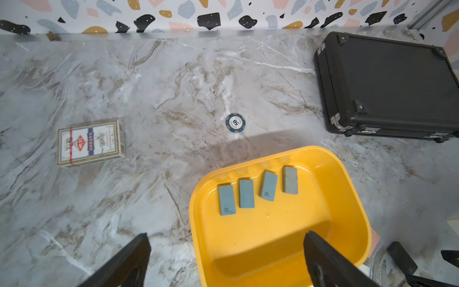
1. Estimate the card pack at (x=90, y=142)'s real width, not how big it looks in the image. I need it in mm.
61 millimeters
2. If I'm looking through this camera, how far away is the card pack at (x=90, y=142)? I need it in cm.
26.0 centimeters
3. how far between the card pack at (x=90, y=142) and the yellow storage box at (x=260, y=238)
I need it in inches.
12.3 inches
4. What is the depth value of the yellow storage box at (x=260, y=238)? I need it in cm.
26.4 centimeters
